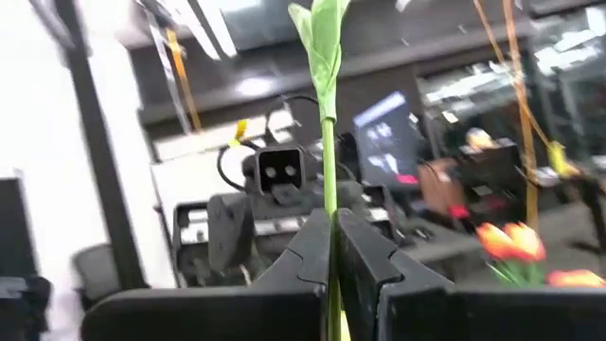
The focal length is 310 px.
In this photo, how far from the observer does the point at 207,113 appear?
3.514 meters

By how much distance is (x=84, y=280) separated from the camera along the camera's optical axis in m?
2.967

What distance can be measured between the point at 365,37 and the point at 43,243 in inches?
152.24

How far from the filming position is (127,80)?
3479 mm

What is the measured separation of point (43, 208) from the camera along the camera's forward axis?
2757mm

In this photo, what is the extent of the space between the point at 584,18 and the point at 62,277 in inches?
256.00

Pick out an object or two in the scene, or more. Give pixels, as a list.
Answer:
- stem (329,162)
- leaf (322,34)

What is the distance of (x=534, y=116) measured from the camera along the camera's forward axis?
12.331 ft

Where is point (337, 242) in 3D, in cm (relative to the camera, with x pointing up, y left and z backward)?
(-2.1, -0.9, -9.1)

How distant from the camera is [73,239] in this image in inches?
117.13

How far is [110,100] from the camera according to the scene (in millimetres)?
3304

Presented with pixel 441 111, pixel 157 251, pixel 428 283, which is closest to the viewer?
pixel 428 283

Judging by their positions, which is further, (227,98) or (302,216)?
(227,98)

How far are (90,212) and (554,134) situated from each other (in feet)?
17.760

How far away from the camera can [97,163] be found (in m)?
0.563

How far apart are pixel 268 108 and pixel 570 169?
2.899m

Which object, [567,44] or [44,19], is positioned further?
[567,44]

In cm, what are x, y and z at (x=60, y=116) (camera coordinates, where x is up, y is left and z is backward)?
(53.4, 246.2, -300.8)
